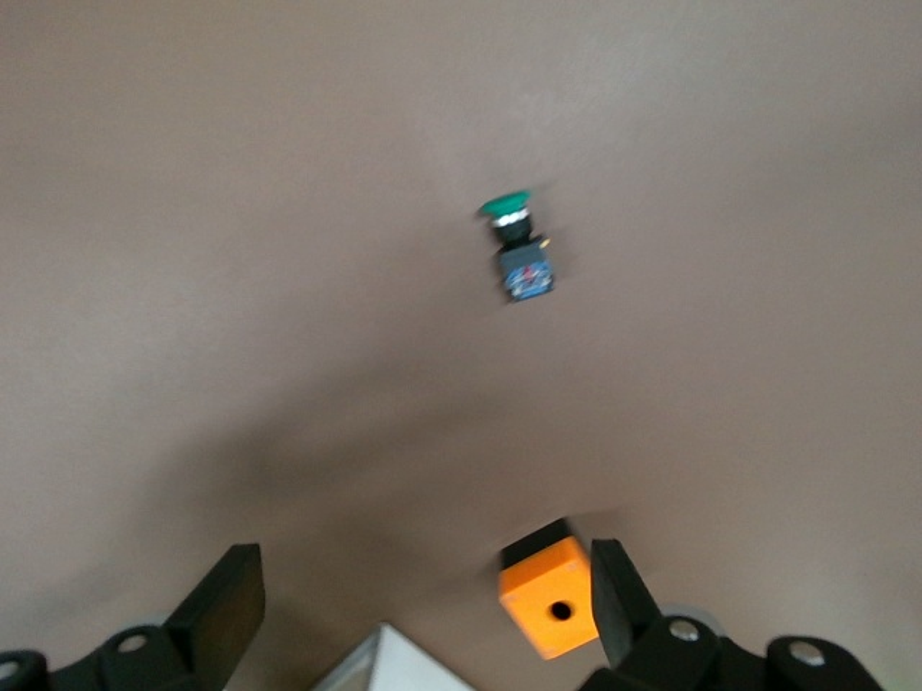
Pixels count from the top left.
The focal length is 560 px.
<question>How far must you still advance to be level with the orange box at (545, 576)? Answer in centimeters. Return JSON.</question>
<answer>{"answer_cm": 28}</answer>
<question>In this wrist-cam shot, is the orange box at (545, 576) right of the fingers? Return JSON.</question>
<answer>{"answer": true}</answer>
